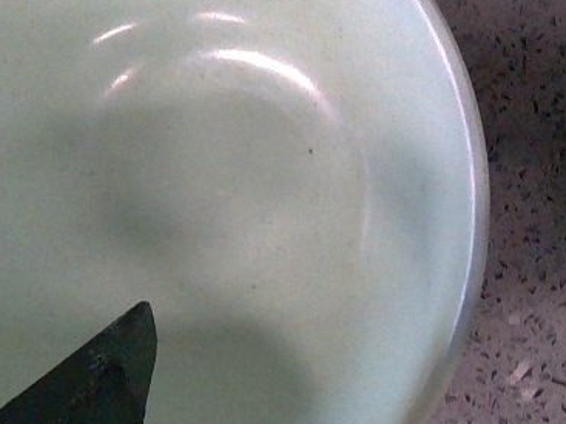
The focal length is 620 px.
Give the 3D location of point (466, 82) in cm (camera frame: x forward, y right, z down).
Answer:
(8.9, 2.8, -1.9)

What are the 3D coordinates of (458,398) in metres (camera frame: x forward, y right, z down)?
(0.155, 0.045, 0.048)

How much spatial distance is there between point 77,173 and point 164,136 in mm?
26

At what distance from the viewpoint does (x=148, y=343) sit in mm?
103

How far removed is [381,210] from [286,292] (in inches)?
1.34

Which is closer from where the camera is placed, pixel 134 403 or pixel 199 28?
pixel 134 403

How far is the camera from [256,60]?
0.525 ft

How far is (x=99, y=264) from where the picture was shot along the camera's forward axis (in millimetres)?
177

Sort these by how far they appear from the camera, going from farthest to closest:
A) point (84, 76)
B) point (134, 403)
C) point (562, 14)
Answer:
1. point (84, 76)
2. point (562, 14)
3. point (134, 403)

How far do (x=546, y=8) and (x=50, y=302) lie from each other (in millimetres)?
145

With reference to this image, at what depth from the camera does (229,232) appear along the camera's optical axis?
169 mm

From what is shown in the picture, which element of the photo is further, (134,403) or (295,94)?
(295,94)

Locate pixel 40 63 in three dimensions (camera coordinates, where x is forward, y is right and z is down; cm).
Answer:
(15.6, -5.9, -3.7)

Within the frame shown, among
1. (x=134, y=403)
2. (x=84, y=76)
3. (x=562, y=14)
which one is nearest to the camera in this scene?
(x=134, y=403)

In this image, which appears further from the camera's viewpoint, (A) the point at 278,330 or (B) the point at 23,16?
(A) the point at 278,330

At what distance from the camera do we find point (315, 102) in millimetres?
158

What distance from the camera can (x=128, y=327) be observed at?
9.5 cm

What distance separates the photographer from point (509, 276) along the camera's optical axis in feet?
0.491

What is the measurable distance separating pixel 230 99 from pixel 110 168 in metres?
0.040

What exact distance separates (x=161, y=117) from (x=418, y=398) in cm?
10.6

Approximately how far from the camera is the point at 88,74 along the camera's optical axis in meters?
0.163

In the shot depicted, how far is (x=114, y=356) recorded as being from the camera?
0.089 metres

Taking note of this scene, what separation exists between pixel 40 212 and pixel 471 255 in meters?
0.118
